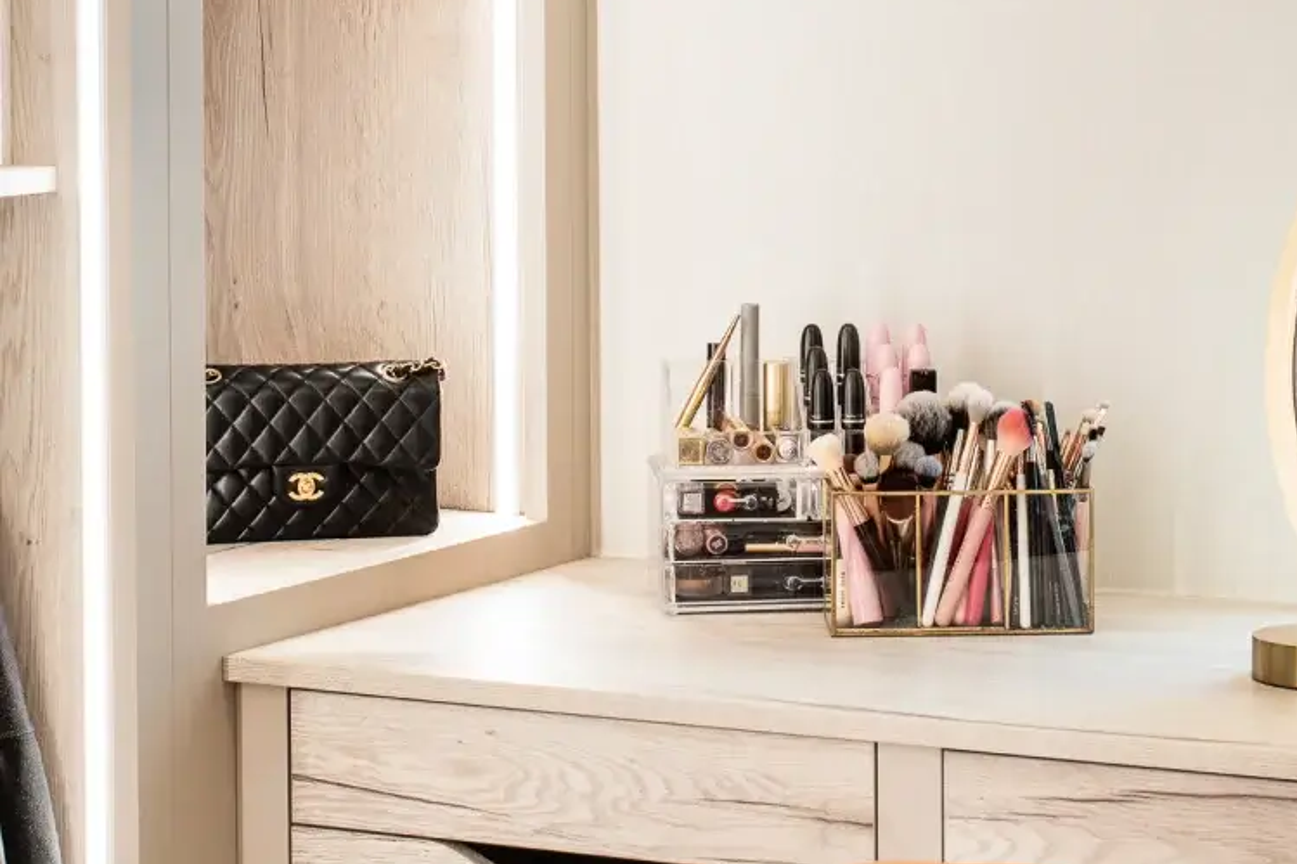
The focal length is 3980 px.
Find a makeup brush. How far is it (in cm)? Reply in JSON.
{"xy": [958, 483], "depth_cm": 337.6}
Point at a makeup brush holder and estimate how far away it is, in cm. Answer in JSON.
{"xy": [958, 563], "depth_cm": 337.1}
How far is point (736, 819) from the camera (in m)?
3.133
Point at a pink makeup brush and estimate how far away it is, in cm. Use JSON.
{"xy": [984, 511], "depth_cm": 336.7}
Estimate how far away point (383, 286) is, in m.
3.798
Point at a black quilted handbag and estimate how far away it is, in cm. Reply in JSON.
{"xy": [322, 452], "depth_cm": 356.6}
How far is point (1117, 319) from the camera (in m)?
3.595
